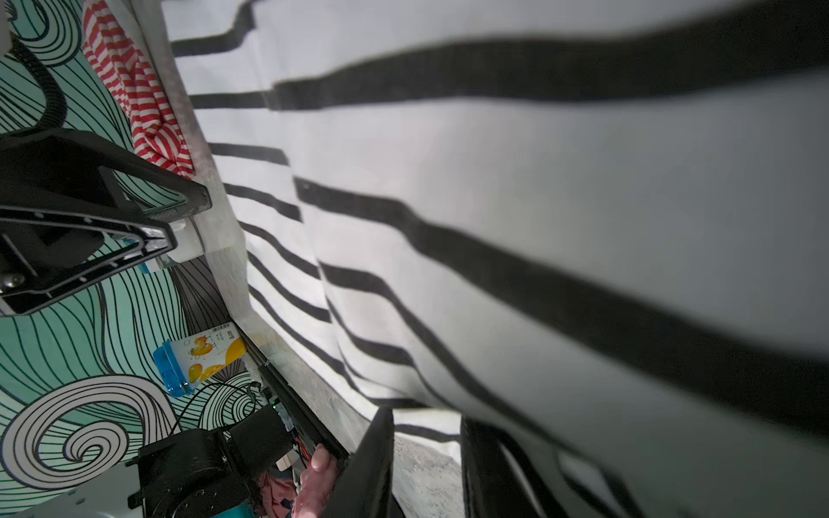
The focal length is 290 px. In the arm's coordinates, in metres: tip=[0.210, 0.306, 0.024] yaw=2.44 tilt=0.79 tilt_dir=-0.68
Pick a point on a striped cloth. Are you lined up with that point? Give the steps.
Striped cloth: at (122, 67)
Going straight down, the gripper lands at: (432, 410)
Offset right in the image ≈ -0.373 m
Offset up in the image ≈ 0.107 m
Image right, in the arm's axes = (cos(yaw), sin(yaw)) = (cos(2.44), sin(2.44)) = (-0.764, 0.645)
Image up, in the arm's axes = (-sin(yaw), cos(yaw)) = (-0.645, -0.764)
Move = offset right × image right + offset up × image up = -0.373 × (-0.764, 0.645) + 0.107 × (-0.645, -0.764) = (0.216, -0.322) m
New position = tip + move = (0.210, 0.306) + (0.216, -0.322) = (0.426, -0.016) m
Length of the move = √(0.216² + (-0.322)²) = 0.388 m
Lined up (within 0.02 m)? 0.388 ≥ 0.02, so no
